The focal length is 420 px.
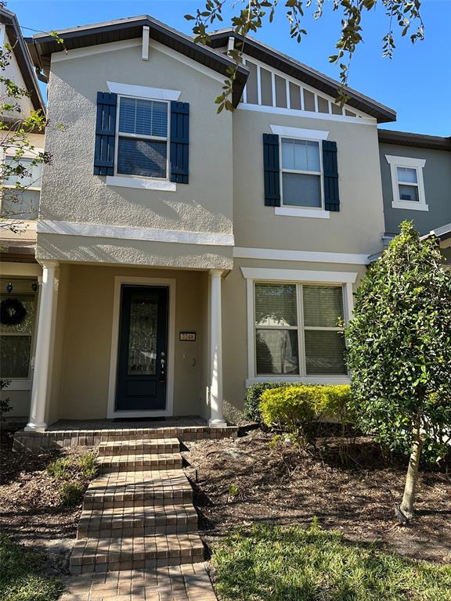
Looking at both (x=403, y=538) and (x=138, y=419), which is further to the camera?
(x=138, y=419)

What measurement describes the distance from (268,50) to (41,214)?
5.86 metres

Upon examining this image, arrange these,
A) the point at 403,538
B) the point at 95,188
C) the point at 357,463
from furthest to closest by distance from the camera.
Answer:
1. the point at 95,188
2. the point at 357,463
3. the point at 403,538

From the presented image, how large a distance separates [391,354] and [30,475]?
4447mm

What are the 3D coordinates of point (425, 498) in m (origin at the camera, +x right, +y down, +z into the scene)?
(2.34, 2.32, 4.88)

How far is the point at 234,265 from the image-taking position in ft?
26.4

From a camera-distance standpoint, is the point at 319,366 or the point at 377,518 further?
the point at 319,366

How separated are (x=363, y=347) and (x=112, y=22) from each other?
270 inches

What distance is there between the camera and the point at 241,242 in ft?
26.9

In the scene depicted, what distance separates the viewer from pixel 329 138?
909 centimetres

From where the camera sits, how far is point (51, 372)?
22.1ft

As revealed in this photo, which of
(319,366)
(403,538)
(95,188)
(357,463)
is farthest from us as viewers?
(319,366)

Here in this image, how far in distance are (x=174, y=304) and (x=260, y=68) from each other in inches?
215

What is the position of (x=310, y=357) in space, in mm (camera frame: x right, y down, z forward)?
(1675, 1119, 8211)

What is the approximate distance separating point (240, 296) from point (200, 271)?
3.04 ft

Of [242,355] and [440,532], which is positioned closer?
[440,532]

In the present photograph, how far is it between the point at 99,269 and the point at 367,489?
5886mm

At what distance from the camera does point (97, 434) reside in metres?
6.10

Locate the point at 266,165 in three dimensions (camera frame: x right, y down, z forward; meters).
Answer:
(0.84, -2.77, 8.55)

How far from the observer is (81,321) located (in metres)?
7.83

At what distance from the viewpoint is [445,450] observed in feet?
13.7

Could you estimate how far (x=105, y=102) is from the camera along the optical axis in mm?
7172

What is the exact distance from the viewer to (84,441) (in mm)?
6051
